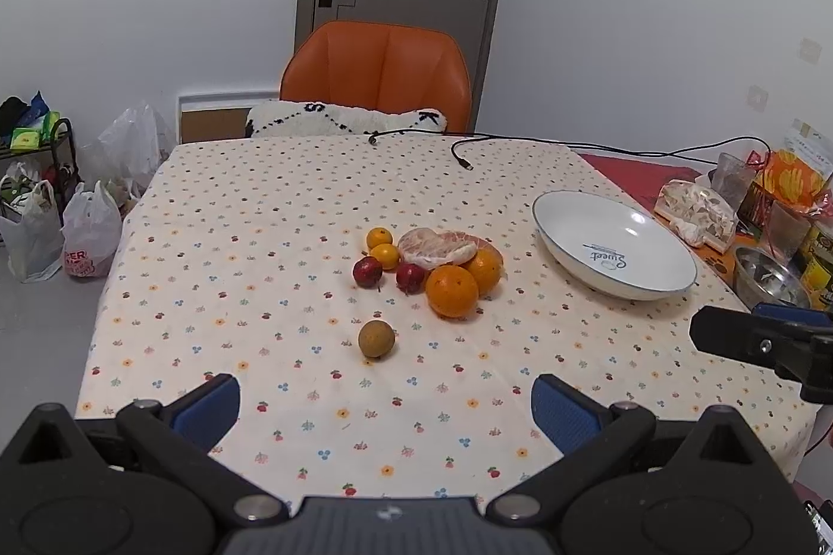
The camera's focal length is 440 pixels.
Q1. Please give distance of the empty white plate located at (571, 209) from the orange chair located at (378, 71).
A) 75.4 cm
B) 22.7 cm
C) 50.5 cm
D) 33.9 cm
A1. A

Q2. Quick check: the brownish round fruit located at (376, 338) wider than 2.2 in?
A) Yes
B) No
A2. B

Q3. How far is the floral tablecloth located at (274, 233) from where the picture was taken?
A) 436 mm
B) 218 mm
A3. A

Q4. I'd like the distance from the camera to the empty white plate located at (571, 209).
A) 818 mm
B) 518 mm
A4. B

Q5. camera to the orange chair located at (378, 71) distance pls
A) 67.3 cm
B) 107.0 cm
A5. B

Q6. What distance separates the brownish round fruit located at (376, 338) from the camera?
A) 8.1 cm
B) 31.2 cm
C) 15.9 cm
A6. B

